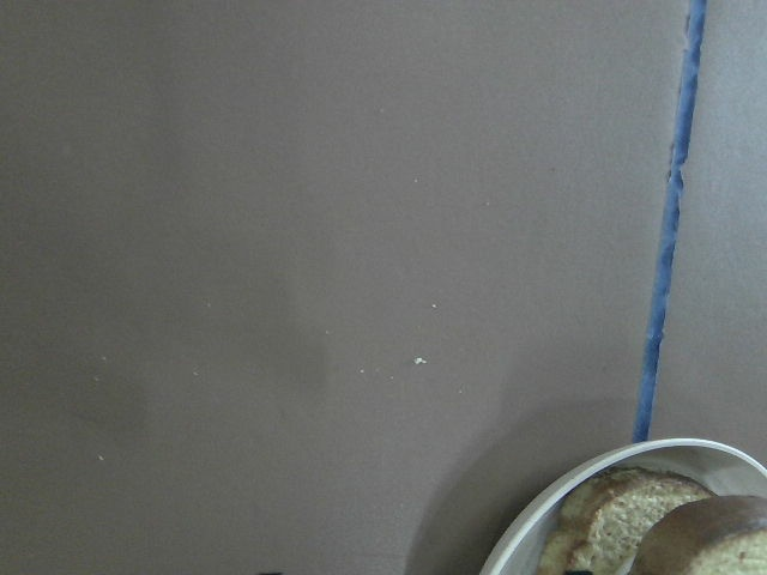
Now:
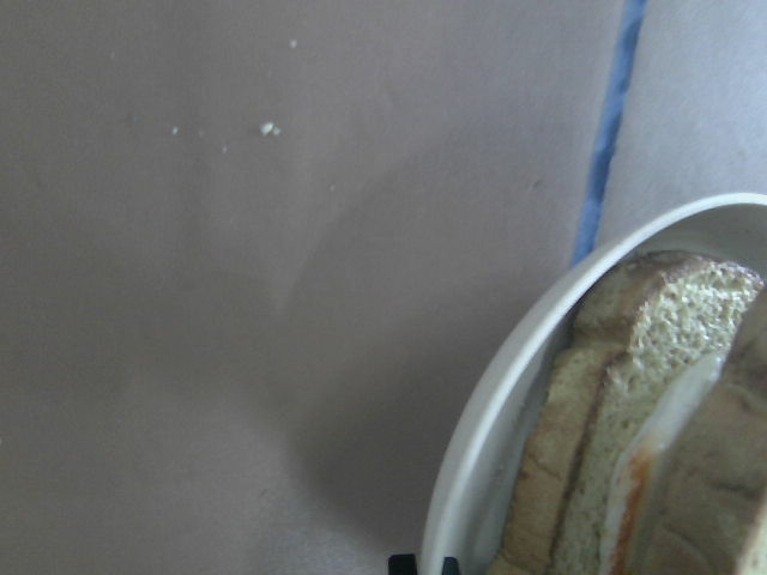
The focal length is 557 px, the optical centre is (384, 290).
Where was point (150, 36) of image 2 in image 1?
[349, 314]
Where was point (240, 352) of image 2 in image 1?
[403, 509]
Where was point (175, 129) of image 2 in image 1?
[363, 368]
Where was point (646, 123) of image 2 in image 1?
[685, 311]
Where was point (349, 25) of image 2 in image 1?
[470, 284]
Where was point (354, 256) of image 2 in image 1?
[477, 435]
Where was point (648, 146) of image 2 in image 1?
[689, 327]
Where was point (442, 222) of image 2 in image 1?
[537, 403]
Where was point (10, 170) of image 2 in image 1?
[269, 408]
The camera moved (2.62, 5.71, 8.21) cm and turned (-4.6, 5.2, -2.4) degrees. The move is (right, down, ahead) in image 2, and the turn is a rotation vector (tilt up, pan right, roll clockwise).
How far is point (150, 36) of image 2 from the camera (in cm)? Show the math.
In image 1: (349, 314)
Lens distortion: small
Corrected for the turn = (349, 314) rotated by (4.6, -5.2, 2.4) degrees = (298, 267)
Disparity in y = 267 − 36 = 231 px
Pixels from centre = 267 − 290 = -23 px
Depth = (focal length × move down − pixels from centre × move ahead) ÷ disparity = (557 × 5.71 − (-23) × 8.21) ÷ 231 = (3180.47 − (-188.83)) ÷ 231 = 3369.3 ÷ 231 = 14.6 cm
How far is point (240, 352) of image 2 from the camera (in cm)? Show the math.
In image 1: (403, 509)
Lens distortion: small
Corrected for the turn = (403, 509) rotated by (4.6, -5.2, 2.4) degrees = (345, 459)
Disparity in y = 459 − 352 = 107 px
Pixels from centre = 459 − 290 = 169 px
Depth = (focal length × move down − pixels from centre × move ahead) ÷ disparity = (557 × 5.71 − 169 × 8.21) ÷ 107 = (3180.47 − 1387.49) ÷ 107 = 1792.98 ÷ 107 = 16.8 cm
